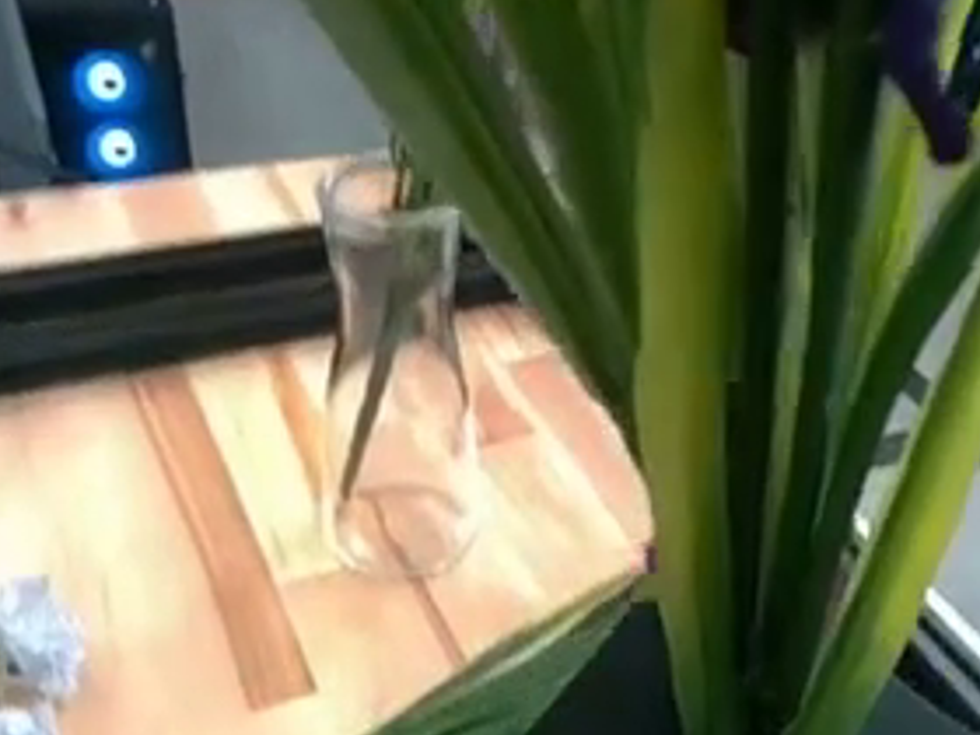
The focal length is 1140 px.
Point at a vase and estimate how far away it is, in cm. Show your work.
Pixel: (400, 498)
Endpoints: (329, 368), (458, 366)
Apparent size = sqrt((458 - 329)^2 + (368 - 366)^2) = 129 px
True size ≈ 4.4 cm
Distance from the camera = focal length * true size / apparent size = 1140 * 4.4 / 129 = 38.9 cm
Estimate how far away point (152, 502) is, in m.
0.436
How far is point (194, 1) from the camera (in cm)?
335.8
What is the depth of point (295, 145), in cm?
265.5
